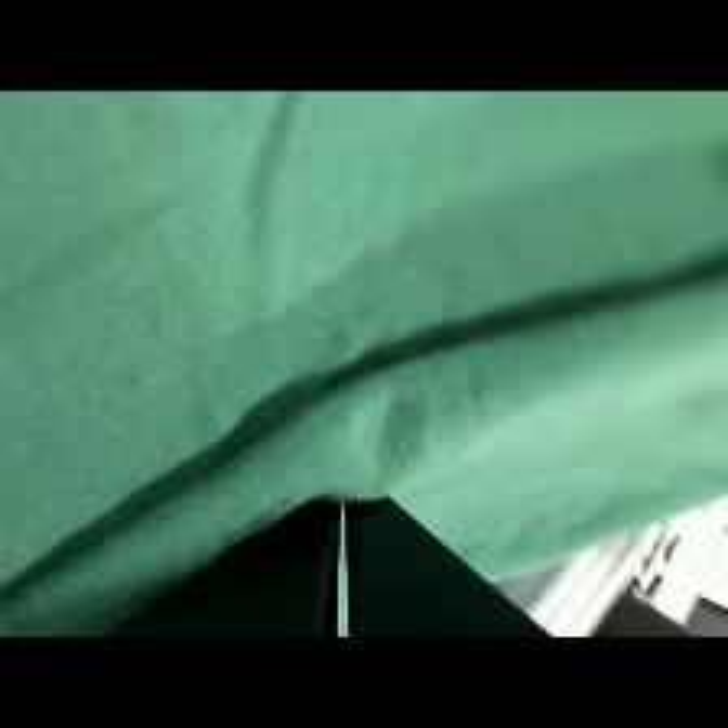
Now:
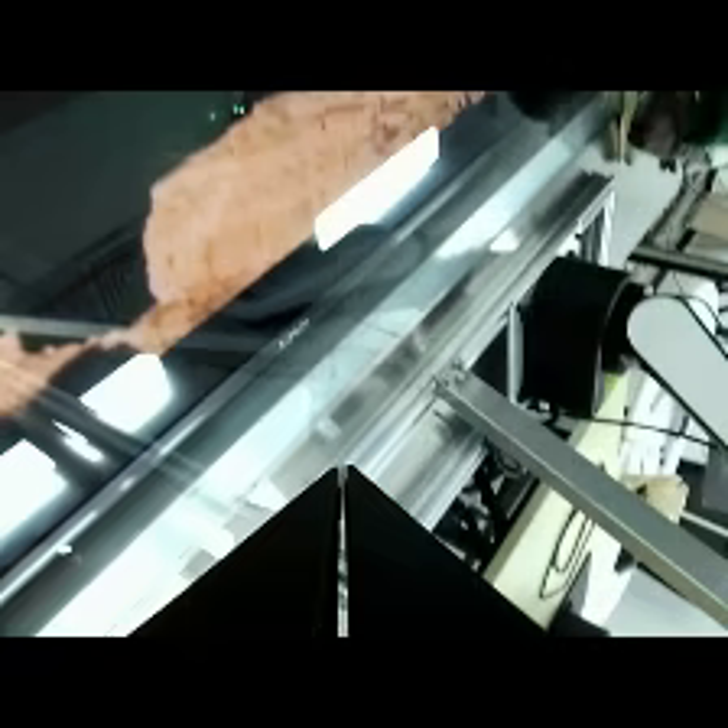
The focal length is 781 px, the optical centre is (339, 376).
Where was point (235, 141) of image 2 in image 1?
out of view
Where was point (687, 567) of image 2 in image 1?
out of view
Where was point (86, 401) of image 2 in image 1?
out of view
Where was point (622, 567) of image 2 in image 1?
out of view
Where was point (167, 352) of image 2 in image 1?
out of view
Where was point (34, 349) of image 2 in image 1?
out of view
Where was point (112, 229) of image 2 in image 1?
out of view
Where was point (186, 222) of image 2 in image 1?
out of view
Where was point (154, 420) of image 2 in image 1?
out of view
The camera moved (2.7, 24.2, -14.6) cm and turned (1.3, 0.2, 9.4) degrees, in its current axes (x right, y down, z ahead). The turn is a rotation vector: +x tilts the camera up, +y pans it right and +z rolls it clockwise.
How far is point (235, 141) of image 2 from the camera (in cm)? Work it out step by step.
Same point in image 1: out of view, so can't triangulate
Estimated depth ≈ 37.3 cm
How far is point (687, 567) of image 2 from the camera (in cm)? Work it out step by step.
Same point in image 1: out of view, so can't triangulate
Estimated depth ≈ 44.5 cm
